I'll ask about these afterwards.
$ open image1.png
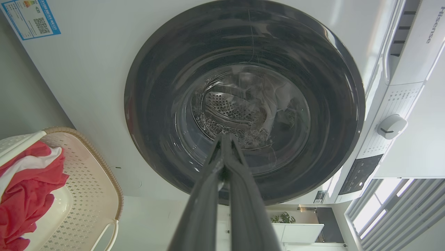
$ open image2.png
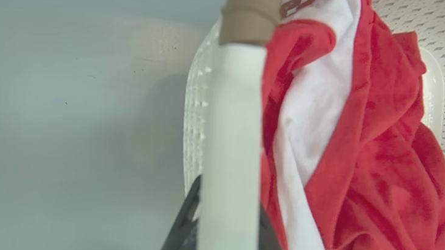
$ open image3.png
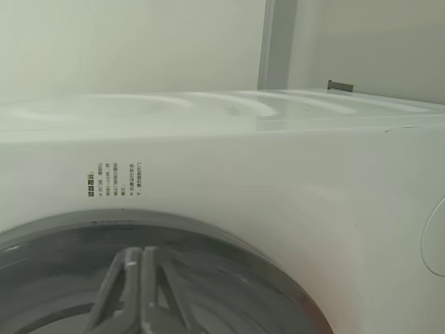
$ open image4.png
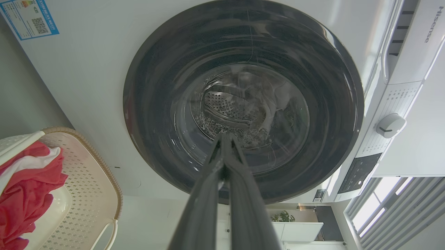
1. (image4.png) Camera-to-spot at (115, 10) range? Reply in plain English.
282 millimeters, roughly.
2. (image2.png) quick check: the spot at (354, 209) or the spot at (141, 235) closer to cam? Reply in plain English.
The spot at (354, 209) is nearer the lens.
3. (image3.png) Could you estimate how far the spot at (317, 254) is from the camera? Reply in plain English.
Its depth is about 437 millimeters.
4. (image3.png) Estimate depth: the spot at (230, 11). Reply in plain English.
Looks like 928 millimeters.
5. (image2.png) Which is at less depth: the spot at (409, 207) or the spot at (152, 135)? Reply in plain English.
The spot at (409, 207), I think.
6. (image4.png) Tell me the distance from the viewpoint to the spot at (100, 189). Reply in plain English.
The camera is 431 millimeters from the spot at (100, 189).
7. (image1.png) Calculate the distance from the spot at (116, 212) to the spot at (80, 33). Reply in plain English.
Straight line: 431 millimeters.
